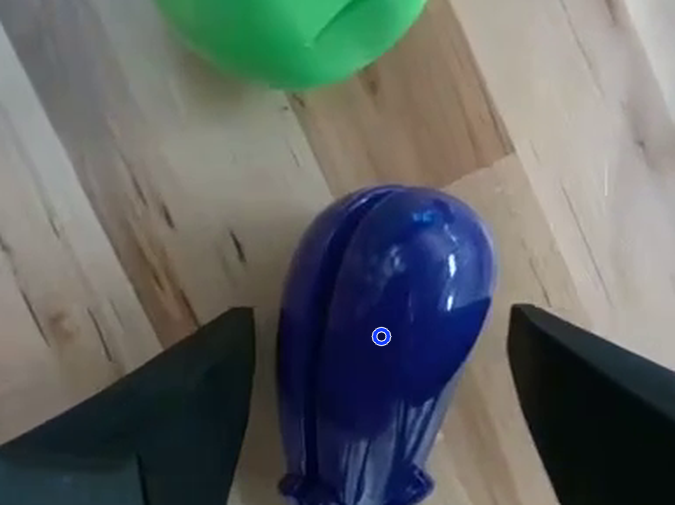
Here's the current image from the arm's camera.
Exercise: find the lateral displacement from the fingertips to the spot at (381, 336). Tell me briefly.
It comes to 4 millimetres left.
